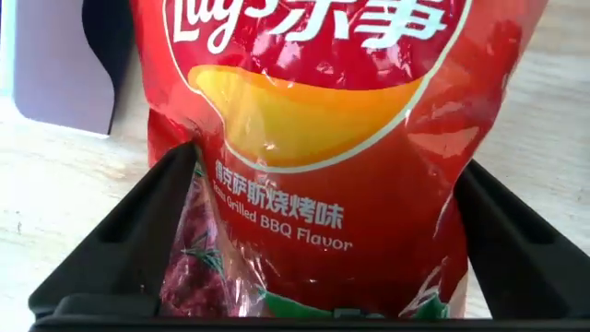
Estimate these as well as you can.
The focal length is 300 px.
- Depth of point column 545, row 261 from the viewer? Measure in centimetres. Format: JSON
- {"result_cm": 7.1}
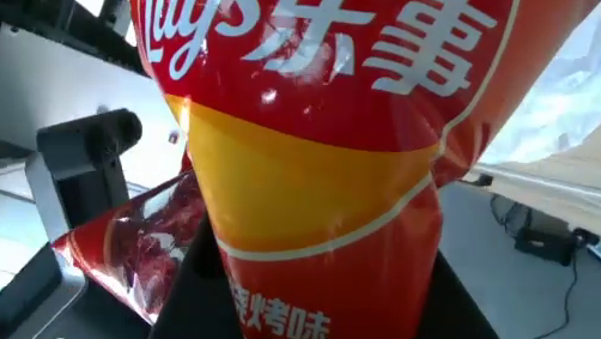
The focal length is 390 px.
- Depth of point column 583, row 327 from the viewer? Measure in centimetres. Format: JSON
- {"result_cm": 113.5}
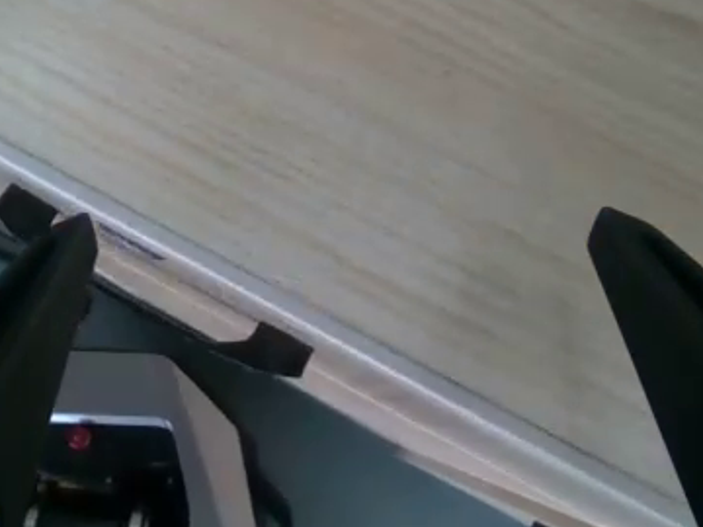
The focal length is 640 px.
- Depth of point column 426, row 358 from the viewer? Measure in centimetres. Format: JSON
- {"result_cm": 16.0}
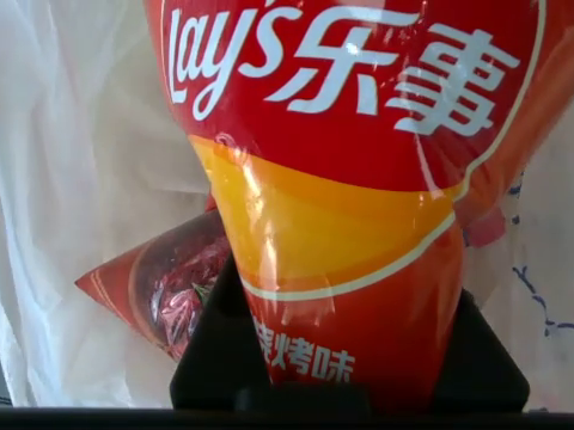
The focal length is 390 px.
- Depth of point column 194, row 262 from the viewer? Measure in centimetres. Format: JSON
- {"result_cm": 10.6}
